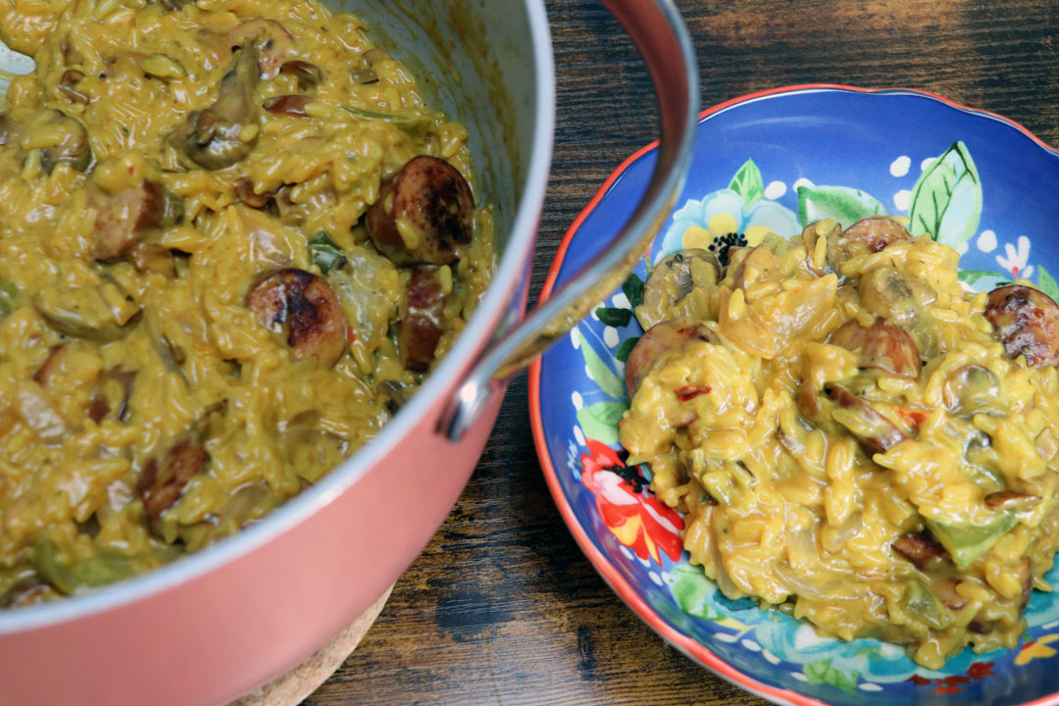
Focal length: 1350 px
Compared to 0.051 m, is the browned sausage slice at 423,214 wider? Nope
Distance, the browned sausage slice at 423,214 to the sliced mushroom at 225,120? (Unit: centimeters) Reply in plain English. From the browned sausage slice at 423,214 to the sliced mushroom at 225,120 it is 5.6 cm.
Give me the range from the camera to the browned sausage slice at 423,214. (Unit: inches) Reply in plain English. The camera sees the browned sausage slice at 423,214 at a depth of 13.3 in.
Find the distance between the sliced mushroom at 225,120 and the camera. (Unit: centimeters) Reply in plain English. The camera is separated from the sliced mushroom at 225,120 by 34.2 cm.
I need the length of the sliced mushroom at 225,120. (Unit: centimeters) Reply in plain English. At full length, the sliced mushroom at 225,120 measures close to 3.3 cm.
